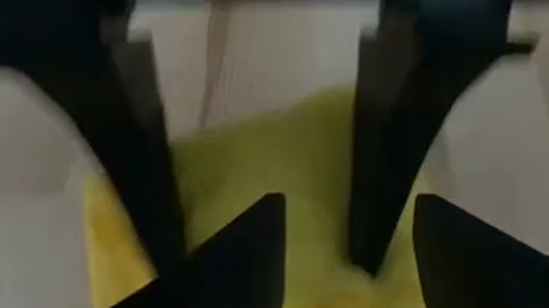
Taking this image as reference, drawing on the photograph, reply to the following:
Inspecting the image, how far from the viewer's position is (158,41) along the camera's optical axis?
22.6cm

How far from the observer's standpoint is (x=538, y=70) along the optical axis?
20.2 cm

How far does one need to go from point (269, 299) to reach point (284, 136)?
84 mm

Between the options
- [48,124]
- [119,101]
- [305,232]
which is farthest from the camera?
[48,124]

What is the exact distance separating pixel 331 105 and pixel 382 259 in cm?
5.0

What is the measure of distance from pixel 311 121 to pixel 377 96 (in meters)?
0.031

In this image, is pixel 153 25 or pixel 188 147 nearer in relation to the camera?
pixel 188 147

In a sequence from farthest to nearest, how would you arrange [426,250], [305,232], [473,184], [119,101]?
[473,184], [305,232], [119,101], [426,250]

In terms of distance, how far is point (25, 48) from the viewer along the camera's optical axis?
0.361 feet

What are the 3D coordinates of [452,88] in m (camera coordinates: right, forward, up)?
(0.042, 0.122, 0.015)

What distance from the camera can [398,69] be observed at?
12.6 centimetres

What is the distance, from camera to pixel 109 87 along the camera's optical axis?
0.120 meters

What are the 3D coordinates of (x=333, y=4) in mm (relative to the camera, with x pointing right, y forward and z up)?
(26, 232, 67)

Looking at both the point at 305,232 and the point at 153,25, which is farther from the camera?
the point at 153,25

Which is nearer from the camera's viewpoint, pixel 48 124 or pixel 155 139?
pixel 155 139

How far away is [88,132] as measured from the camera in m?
0.125

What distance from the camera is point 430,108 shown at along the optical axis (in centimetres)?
12.6

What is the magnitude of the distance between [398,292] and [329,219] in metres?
0.029

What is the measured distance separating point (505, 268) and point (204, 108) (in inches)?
5.82

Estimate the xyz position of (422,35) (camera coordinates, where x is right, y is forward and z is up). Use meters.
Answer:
(0.033, 0.116, 0.027)

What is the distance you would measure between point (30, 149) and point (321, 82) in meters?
0.111

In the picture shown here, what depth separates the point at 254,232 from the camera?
0.086 metres

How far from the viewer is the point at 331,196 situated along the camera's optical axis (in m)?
0.158
